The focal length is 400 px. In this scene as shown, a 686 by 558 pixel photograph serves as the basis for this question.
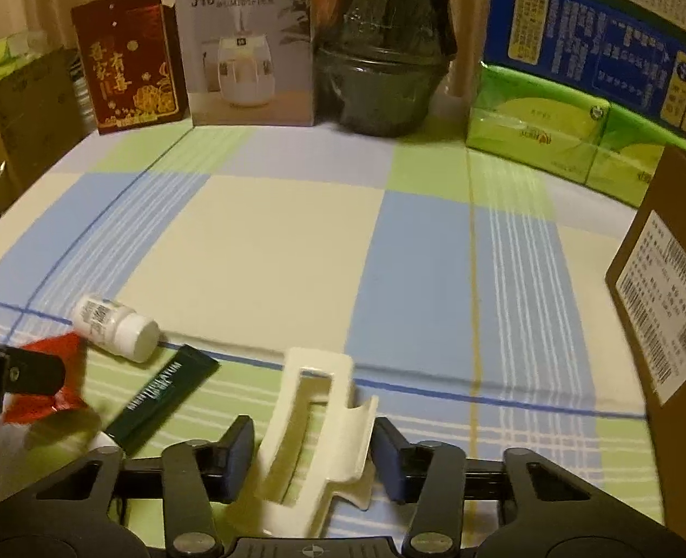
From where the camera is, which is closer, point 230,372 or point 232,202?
point 230,372

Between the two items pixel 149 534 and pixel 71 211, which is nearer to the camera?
pixel 149 534

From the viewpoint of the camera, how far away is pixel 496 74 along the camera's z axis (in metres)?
0.32

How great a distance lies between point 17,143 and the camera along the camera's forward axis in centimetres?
73.7

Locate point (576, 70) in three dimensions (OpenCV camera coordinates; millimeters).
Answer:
(214, -196, 289)

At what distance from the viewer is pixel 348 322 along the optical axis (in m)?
0.22

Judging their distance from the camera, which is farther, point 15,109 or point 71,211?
point 15,109

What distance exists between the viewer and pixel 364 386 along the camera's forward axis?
190mm

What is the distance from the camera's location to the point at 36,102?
791mm

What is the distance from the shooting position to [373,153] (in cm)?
35.8

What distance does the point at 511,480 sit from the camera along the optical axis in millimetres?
72

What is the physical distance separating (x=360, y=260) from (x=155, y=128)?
31.1 cm

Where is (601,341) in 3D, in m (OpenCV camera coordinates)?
(0.165, 0.034, 0.217)

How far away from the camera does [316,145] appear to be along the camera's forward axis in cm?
36.6

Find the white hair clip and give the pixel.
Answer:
[314, 431]

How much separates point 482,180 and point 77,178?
0.38 metres

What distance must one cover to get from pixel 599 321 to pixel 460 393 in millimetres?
122

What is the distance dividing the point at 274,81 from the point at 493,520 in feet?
1.28
